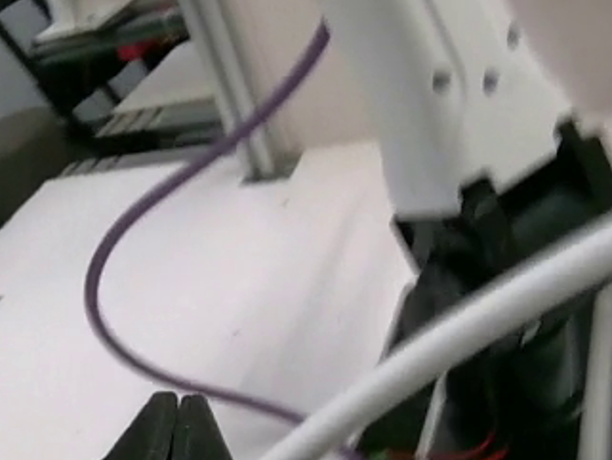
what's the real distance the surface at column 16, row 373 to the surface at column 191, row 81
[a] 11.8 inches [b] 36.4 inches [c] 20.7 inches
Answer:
[c] 20.7 inches
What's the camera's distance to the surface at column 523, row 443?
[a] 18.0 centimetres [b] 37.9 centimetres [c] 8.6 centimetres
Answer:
[b] 37.9 centimetres
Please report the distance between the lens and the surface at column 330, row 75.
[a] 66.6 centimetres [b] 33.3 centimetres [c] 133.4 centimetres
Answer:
[a] 66.6 centimetres
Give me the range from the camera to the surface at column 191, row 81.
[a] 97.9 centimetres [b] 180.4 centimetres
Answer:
[a] 97.9 centimetres
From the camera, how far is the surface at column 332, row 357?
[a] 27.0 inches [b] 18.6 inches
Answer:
[b] 18.6 inches
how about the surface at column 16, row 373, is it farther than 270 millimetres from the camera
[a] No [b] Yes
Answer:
[b] Yes
